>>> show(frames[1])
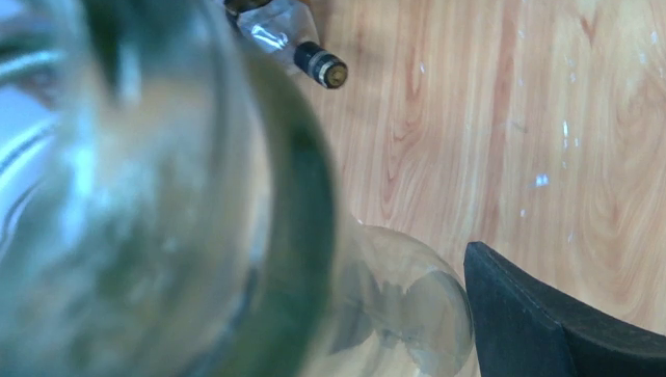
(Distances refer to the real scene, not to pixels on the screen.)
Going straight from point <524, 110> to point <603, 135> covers 2.5 inches.
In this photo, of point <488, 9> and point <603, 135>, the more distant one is point <488, 9>.
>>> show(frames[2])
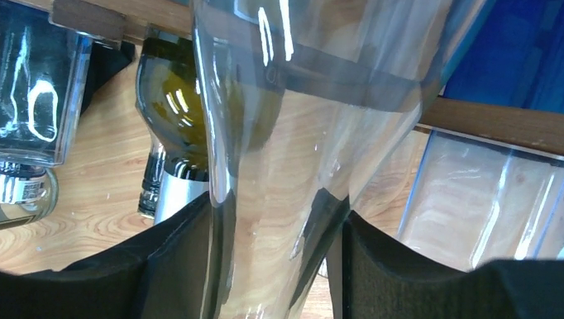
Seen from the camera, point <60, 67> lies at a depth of 9.5 inches.
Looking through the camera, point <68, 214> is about 17.6 inches away.
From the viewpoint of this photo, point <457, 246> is 6.0 inches away.
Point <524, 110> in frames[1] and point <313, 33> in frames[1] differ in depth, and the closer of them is point <524, 110> in frames[1].
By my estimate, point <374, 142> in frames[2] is 4.2 inches from the camera.
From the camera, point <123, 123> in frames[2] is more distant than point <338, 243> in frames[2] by 11.9 inches.
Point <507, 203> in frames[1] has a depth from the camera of 13.8 inches.
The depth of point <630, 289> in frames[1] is 11.0 inches.
